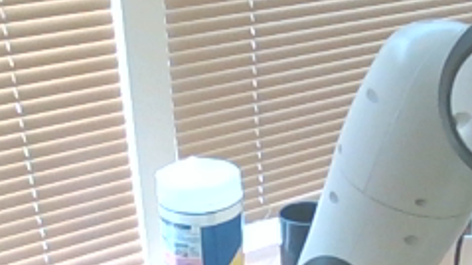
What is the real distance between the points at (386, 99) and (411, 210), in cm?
7.9
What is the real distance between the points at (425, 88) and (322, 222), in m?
0.13
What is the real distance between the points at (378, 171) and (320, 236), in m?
0.07
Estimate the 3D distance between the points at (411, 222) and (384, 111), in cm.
8.1
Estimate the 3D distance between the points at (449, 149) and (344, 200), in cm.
8.7
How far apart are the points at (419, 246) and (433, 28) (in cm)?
15.0
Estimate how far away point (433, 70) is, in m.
0.49
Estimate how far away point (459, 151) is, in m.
0.51
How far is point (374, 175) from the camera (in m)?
0.54
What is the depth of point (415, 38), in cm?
51.0
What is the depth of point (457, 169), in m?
0.52
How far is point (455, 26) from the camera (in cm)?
51.2
